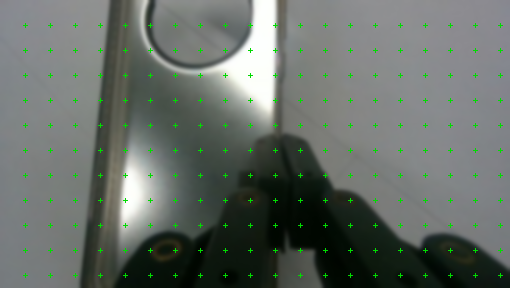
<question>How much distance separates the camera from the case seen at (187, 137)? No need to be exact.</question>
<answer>10 cm.</answer>
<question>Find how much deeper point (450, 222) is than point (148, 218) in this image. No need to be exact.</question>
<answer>3 cm.</answer>
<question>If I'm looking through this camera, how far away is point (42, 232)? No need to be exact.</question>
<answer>15 cm.</answer>
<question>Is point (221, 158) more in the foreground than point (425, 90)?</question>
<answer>Yes.</answer>
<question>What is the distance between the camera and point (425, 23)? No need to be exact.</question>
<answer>15 cm.</answer>
